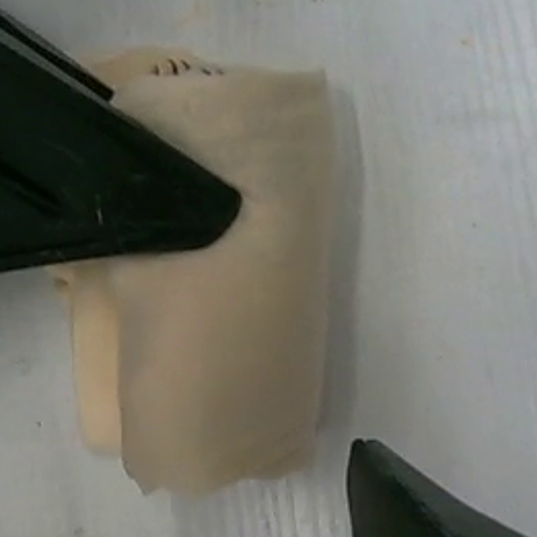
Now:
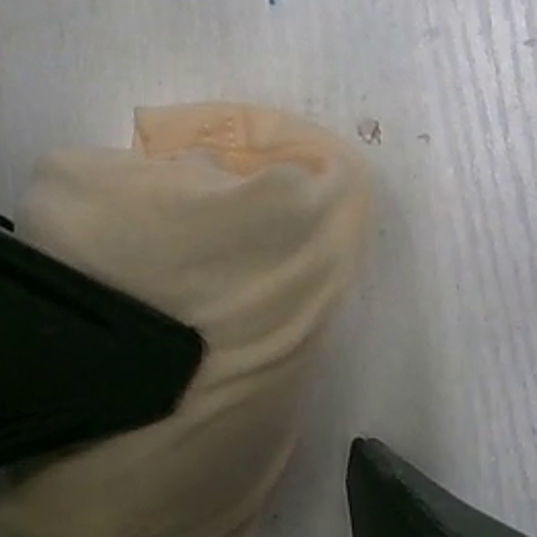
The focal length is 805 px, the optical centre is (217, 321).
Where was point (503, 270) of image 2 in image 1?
[414, 93]
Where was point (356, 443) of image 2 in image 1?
on the gripper
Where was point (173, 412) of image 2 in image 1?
moved
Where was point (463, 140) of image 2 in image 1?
out of view
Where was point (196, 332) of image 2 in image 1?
moved
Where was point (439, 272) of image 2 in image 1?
[367, 96]
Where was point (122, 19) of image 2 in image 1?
out of view
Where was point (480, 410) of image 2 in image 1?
[398, 202]
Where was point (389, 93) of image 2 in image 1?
out of view
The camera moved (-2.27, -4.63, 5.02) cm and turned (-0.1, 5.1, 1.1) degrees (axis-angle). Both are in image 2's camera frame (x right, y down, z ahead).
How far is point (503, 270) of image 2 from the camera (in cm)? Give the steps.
Match in image 1: (414, 93)
Lens distortion: small
Without the rotation = (414, 93) rotated by (0.1, -5.1, -1.1) degrees = (335, 92)
Shift in y = 92 - 270 = -178 px
Pixels from centre = 92 - 321 = -229 px
Depth = (focal length * move down - pixels from centre * move ahead) / shift = (805 * (-4.63) - (-229) * 5.02) / (-178) = (-3727.15 - (-1149.58)) / (-178) = -2577.57 / (-178) = 14.5 cm
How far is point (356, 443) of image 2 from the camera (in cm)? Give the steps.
Match in image 1: it moves with the camera, so can't triangulate
Depth ~ 14.8 cm
